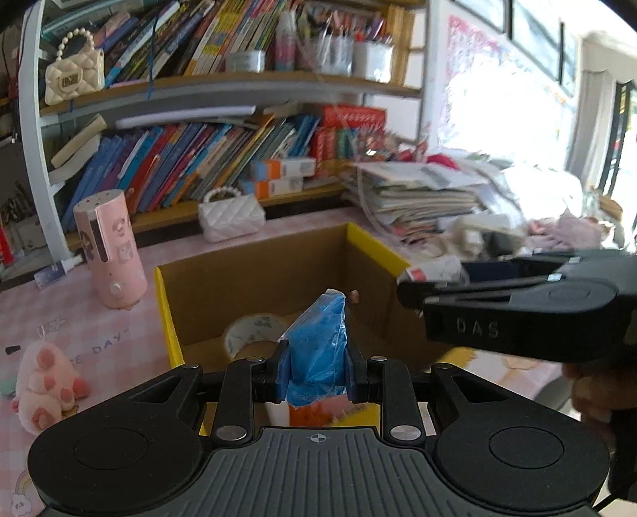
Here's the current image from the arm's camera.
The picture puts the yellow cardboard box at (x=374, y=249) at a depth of 13.4 inches.
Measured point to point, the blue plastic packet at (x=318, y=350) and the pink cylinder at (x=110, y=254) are 14.4 inches apart.
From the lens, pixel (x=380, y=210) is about 23.0 inches away.
